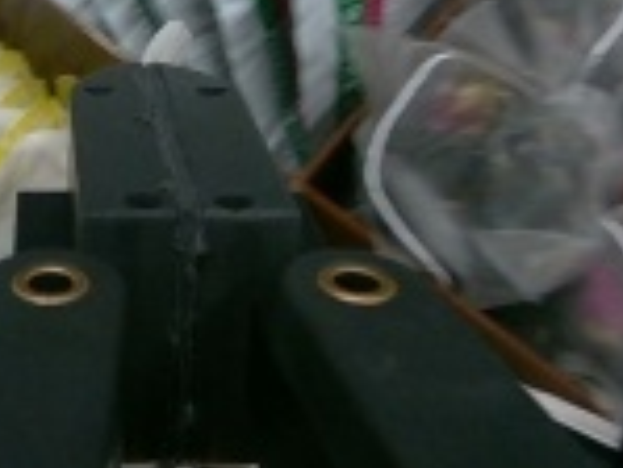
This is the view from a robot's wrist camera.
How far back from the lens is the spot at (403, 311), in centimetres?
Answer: 7.9 centimetres
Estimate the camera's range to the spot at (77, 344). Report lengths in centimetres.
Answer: 7.0 centimetres
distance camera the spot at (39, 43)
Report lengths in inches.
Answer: 7.3 inches
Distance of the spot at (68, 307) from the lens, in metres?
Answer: 0.074 metres
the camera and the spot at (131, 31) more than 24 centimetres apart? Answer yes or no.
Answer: no
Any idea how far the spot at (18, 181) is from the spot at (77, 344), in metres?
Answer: 0.112 metres
